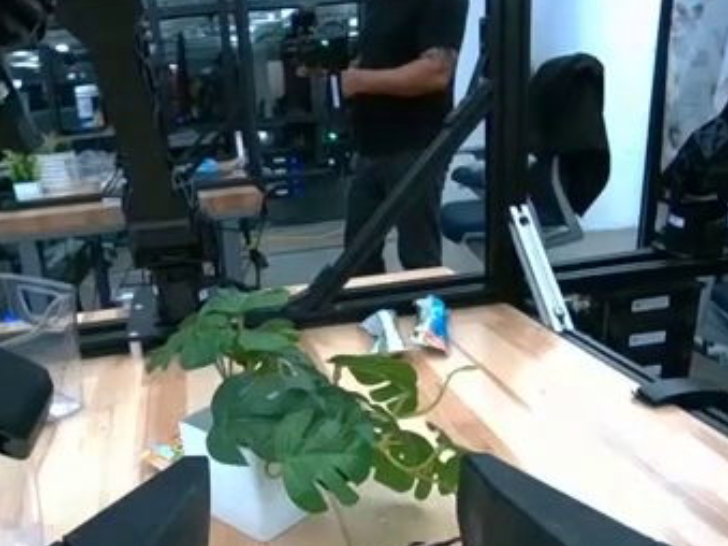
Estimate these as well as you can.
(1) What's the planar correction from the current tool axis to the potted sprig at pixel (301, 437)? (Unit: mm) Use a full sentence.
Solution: To center the potted sprig at pixel (301, 437) on the tool axis, the gripper moves 1 millimetre to the right and 89 millimetres down.
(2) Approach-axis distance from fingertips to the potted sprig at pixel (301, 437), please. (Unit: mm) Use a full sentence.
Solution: To be level with the potted sprig at pixel (301, 437), the gripper must still advance 205 millimetres.
